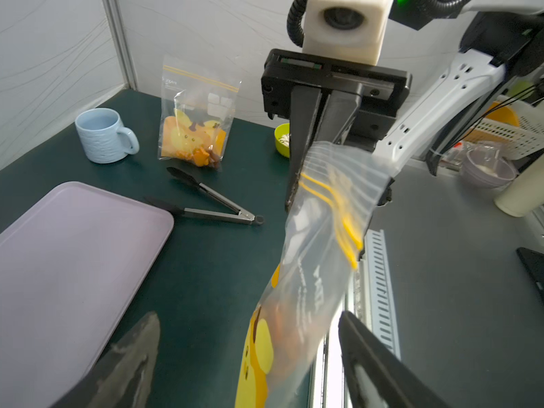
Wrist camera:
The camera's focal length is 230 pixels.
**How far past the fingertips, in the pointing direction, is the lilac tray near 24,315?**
about 16.5 centimeters

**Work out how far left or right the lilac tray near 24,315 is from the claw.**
33.0 centimeters to the left

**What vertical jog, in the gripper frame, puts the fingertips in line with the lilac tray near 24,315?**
21.1 centimeters down

